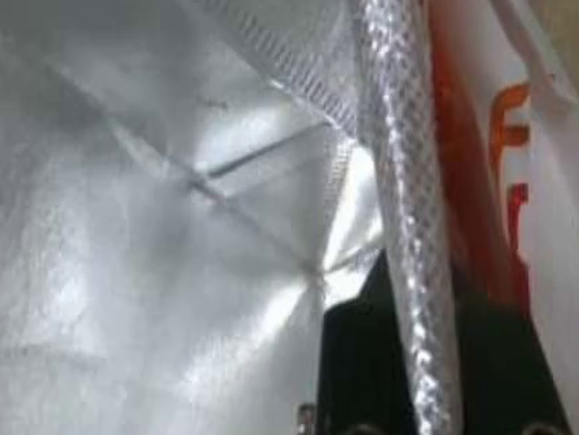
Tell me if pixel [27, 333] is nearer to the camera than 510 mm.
Yes
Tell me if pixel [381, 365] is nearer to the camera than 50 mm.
No
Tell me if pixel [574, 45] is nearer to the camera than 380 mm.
No
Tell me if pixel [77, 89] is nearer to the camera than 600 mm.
Yes
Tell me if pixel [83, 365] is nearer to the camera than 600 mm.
Yes
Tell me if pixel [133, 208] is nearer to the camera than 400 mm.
Yes
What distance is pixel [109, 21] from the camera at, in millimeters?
260
